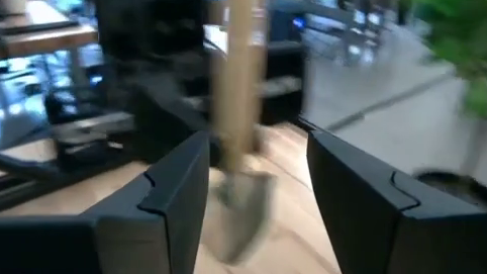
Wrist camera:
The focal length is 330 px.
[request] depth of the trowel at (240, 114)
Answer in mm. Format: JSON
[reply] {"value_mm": 144}
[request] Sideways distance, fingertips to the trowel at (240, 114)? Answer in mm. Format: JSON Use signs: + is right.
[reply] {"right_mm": -7}
